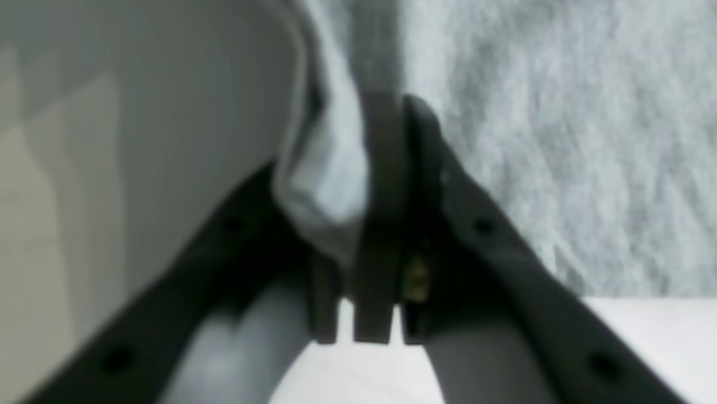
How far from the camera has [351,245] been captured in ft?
0.30

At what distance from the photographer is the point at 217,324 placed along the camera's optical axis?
0.07m

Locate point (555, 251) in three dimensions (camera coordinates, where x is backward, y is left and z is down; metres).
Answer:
(-0.151, -0.051, 0.013)

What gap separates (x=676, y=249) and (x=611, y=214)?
0.03 m

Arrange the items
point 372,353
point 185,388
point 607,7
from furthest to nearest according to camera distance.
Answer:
1. point 607,7
2. point 372,353
3. point 185,388

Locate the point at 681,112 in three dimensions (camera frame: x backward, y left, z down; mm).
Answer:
(-174, -99, -28)

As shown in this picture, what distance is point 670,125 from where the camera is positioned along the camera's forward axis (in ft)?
0.56

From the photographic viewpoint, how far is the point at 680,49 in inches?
7.02

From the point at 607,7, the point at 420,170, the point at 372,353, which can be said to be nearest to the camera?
the point at 420,170

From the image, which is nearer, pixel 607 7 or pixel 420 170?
pixel 420 170

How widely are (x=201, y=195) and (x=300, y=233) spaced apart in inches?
1.29

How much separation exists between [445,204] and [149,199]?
0.06 meters

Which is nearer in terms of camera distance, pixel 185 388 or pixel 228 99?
pixel 185 388

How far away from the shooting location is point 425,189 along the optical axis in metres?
0.09

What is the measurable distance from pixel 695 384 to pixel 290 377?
130 millimetres

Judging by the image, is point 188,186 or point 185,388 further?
point 188,186

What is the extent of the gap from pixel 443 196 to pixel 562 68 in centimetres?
8.6

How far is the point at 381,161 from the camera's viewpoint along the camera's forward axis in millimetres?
95

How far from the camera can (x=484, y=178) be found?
14.3 cm

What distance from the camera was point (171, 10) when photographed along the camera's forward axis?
4.41 inches

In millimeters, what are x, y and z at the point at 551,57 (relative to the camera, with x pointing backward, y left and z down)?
(-154, -52, -39)

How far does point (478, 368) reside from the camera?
82 millimetres

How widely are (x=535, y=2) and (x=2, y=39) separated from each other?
12.5cm
